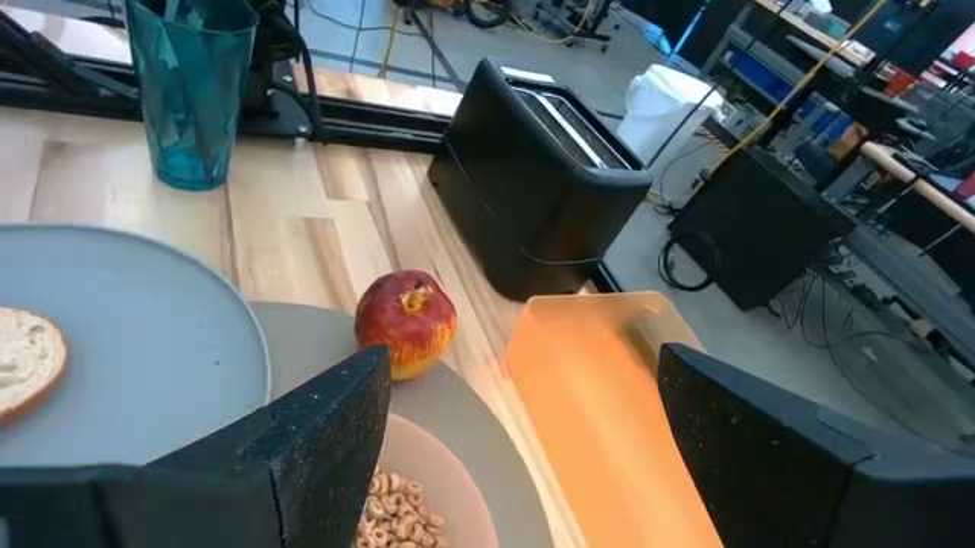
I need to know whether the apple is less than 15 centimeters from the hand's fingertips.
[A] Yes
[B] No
B

